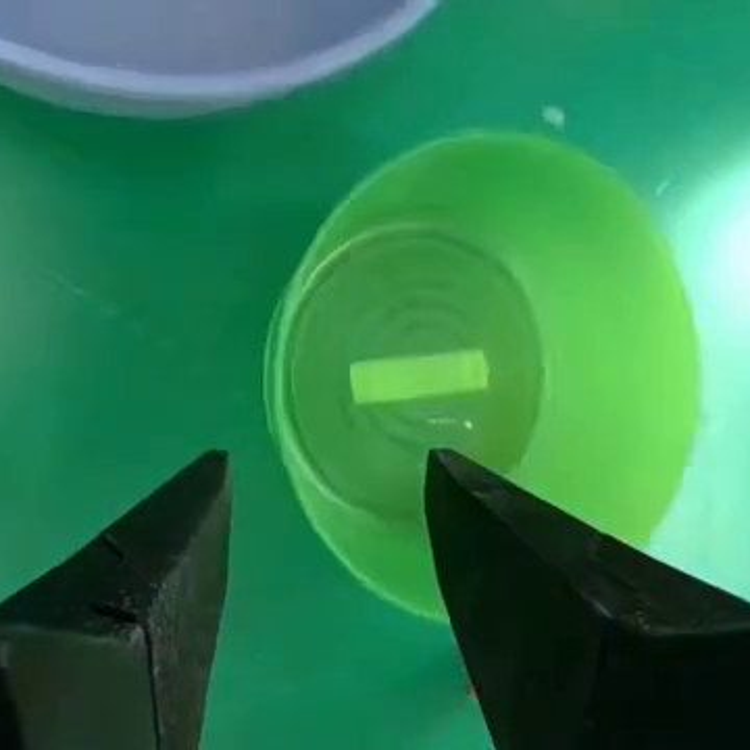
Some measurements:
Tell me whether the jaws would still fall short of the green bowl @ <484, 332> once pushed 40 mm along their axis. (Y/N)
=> Y
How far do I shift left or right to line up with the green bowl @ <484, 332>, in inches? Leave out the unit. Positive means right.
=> 1.9
